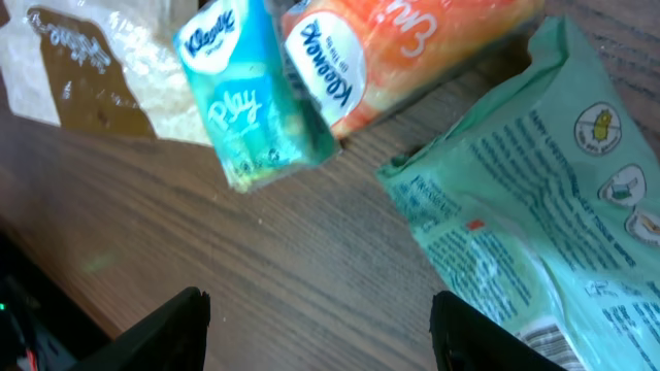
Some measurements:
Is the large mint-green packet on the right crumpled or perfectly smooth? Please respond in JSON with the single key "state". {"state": "crumpled"}
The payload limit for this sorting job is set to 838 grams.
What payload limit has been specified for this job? 838 grams
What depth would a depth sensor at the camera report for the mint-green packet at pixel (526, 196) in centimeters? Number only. 9.4
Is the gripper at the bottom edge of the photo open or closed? Open
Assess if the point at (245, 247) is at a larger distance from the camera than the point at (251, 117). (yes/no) yes
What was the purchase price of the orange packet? The photo cannot show that.
